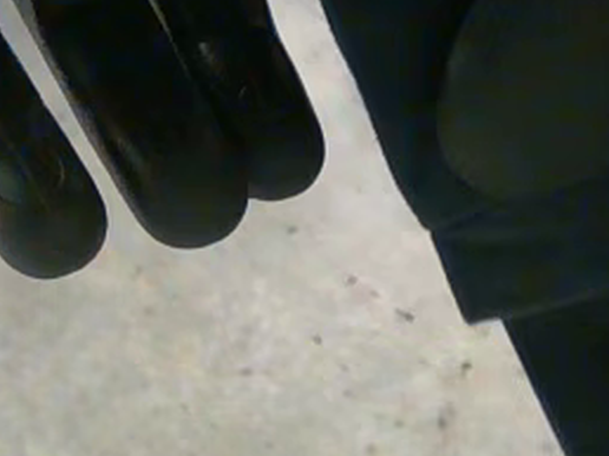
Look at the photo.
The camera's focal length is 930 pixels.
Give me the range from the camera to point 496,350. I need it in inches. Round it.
25 in.

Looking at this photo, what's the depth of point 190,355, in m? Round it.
0.73 m.

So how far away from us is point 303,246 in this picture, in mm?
745 mm.

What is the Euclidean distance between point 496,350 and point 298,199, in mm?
221 mm.

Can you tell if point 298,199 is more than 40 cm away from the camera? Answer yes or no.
Yes.

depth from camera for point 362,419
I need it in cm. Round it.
65 cm.

